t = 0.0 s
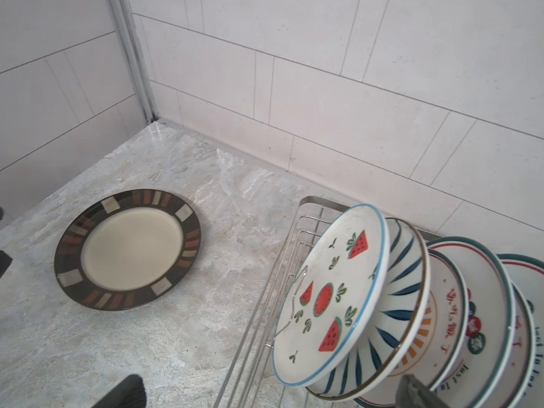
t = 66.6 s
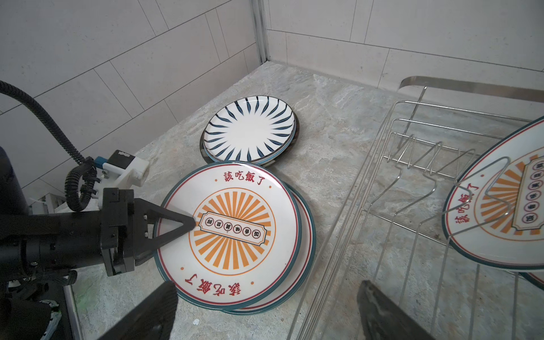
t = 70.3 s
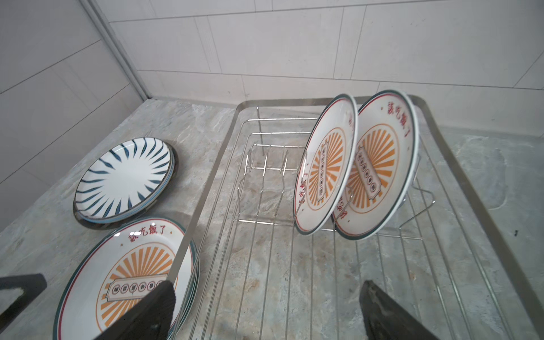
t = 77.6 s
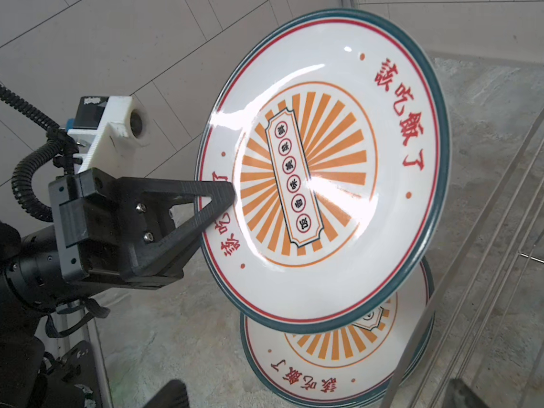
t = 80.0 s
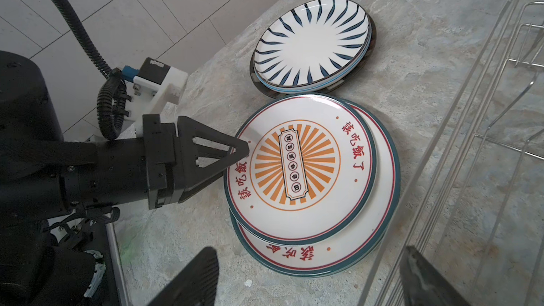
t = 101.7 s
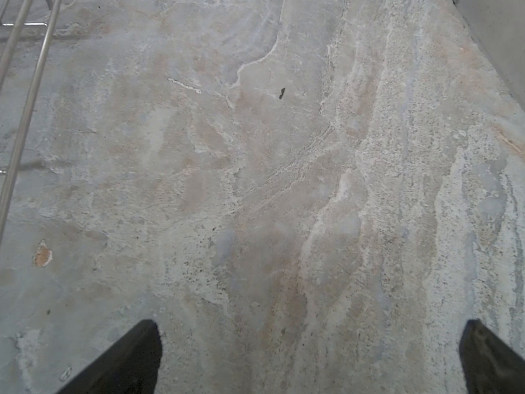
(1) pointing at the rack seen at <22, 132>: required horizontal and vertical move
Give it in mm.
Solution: Left by 159 mm, up by 22 mm
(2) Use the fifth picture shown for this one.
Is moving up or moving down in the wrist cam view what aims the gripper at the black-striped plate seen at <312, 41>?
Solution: Up
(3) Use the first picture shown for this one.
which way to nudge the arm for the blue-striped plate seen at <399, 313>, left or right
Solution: Right
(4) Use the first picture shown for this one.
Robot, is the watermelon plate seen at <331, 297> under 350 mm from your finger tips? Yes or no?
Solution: Yes
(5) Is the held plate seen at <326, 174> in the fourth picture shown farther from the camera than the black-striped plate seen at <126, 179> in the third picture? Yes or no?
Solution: No
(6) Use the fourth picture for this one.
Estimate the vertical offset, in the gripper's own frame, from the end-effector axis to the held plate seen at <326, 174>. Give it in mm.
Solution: Up by 19 mm
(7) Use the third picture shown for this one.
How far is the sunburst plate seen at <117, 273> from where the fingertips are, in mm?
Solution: 322 mm
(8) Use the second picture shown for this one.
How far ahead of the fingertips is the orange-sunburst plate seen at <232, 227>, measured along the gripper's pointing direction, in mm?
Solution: 165 mm
